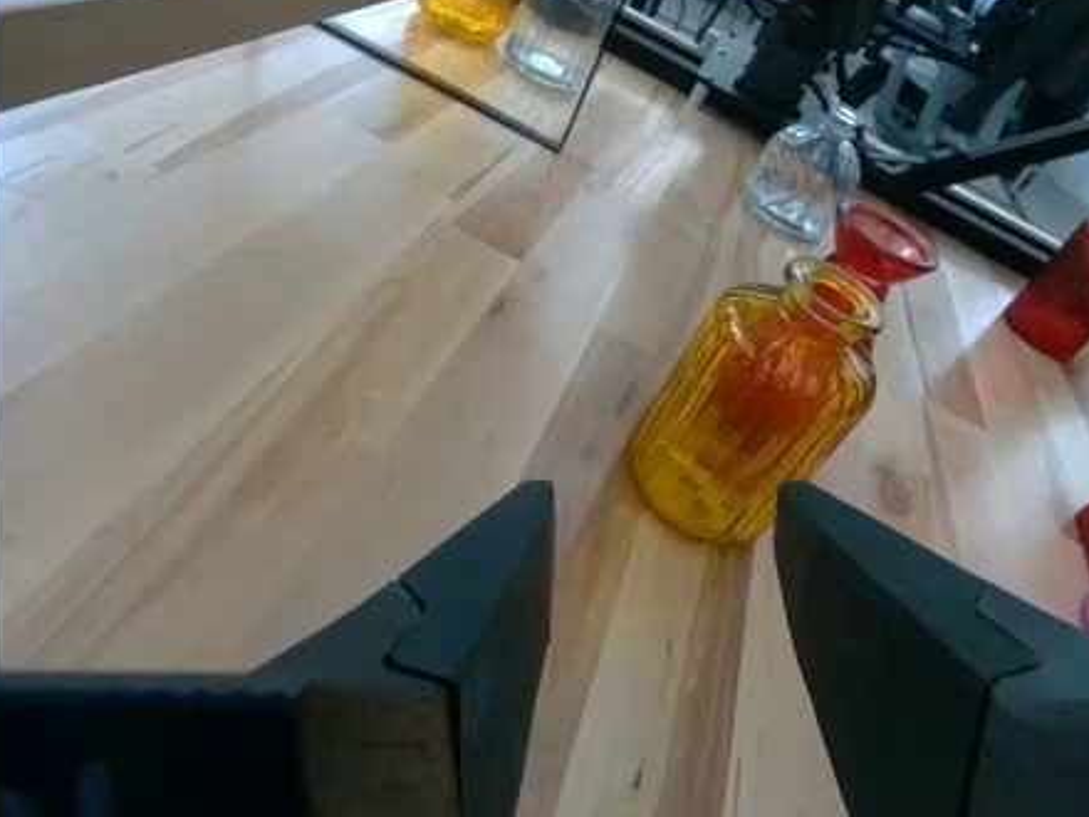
Pushing the red vase at <1080, 293> to the amber vase at <766, 397> moves it, in depth from the camera, closer
To be in the horizontal centre of the wrist-camera image, the amber vase at <766, 397> would need to be nudged to the left.
Horizontal move in the image needed to bring the red vase at <1080, 293> to the amber vase at <766, 397>: left.
